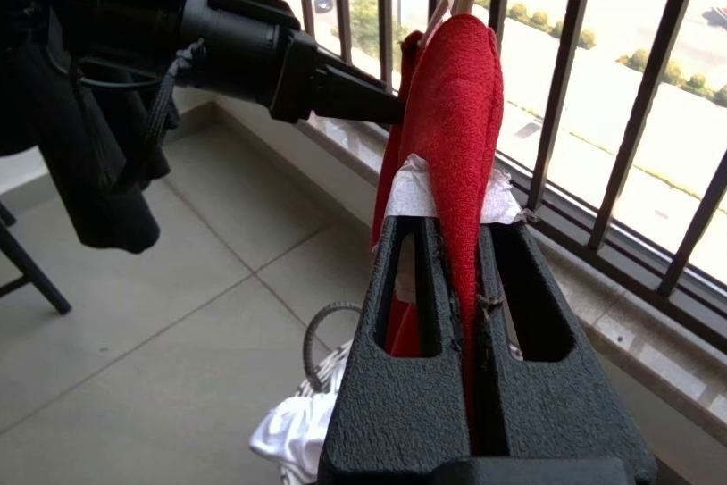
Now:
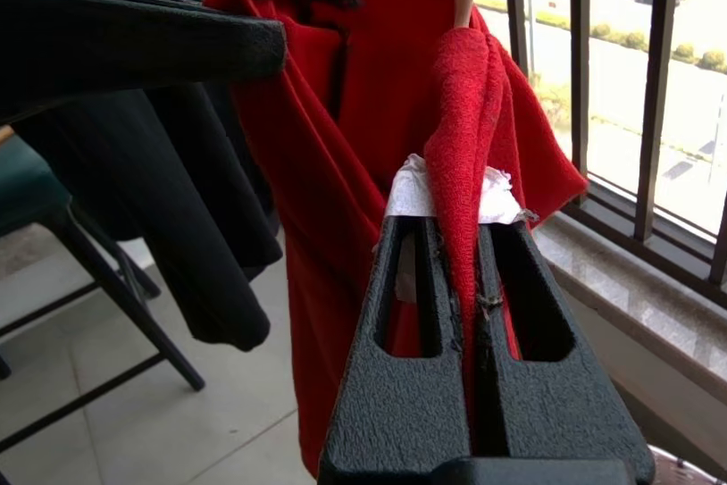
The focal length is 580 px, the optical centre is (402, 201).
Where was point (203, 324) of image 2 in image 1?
[92, 228]
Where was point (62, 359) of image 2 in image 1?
out of view
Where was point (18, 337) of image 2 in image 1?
out of view
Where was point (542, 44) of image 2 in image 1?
out of view
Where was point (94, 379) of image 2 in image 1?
out of view
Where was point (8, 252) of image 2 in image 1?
out of view
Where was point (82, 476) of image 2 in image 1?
out of view
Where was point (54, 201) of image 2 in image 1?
out of view
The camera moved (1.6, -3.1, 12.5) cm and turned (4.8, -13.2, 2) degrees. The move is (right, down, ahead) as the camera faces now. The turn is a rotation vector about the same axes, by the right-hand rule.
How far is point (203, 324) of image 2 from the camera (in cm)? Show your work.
Same point in image 1: (92, 228)
Lens distortion: small
With the camera's turn undone = (92, 228) rotated by (-4.8, 13.2, -2) degrees = (248, 280)
Parallax in x = 248 − 203 = 45 px
Pixels from centre = 248 − 402 = -154 px
Depth = (focal length × move right − pixels from centre × move ahead) ÷ parallax = (580 × 1.6 − (-154) × 12.5) ÷ 45 = (928 − (-1925)) ÷ 45 = 2853 ÷ 45 = 63.4 cm
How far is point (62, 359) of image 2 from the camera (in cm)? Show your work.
Same point in image 1: out of view, so can't triangulate
Depth ≈ 141.5 cm
